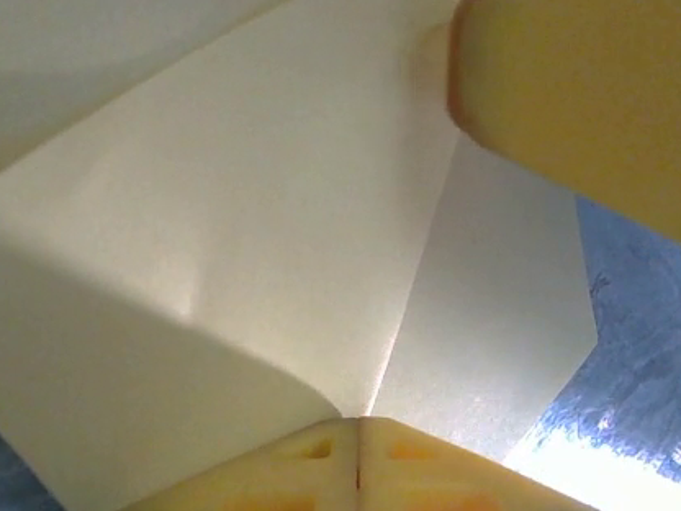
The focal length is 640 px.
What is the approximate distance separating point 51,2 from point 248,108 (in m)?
0.023

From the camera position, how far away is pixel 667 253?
162mm

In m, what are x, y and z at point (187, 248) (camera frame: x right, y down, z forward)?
(-0.017, -0.001, 0.070)

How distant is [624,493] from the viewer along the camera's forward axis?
0.178 metres

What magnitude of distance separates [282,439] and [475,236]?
0.149 ft

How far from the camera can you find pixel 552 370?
135 mm

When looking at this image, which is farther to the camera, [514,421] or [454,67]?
[514,421]

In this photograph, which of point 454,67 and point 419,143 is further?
point 419,143

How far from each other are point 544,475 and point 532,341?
3.6 cm

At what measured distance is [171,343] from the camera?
7.1cm

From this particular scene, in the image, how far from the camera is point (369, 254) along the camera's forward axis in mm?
90

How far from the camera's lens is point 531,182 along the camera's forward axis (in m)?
0.114

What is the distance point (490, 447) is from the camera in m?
0.125

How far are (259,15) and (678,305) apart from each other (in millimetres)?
151

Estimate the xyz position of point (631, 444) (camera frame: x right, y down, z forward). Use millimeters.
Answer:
(77, 50, 173)

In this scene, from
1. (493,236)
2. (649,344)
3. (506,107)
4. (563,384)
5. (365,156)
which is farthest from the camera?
(649,344)

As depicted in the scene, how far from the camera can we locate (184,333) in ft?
0.236

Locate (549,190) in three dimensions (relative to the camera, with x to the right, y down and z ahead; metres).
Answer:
(0.039, -0.012, 0.118)

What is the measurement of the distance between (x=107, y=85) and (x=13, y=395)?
0.101 ft

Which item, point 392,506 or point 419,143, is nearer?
point 392,506

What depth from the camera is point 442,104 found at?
93mm

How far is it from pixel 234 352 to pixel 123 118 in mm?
30

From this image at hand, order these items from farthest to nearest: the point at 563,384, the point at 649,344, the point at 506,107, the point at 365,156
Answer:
the point at 649,344, the point at 563,384, the point at 365,156, the point at 506,107
